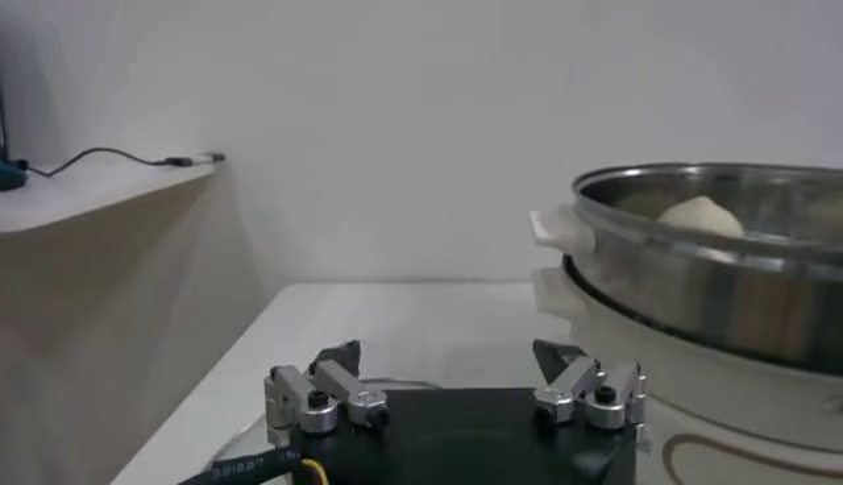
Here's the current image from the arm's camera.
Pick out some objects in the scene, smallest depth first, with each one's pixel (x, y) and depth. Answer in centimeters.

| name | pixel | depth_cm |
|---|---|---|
| metal steamer tray | [773, 293] | 23.3 |
| white electric steamer pot | [738, 343] | 24.9 |
| white steamed bun | [698, 212] | 40.2 |
| dark teal object | [11, 177] | 49.8 |

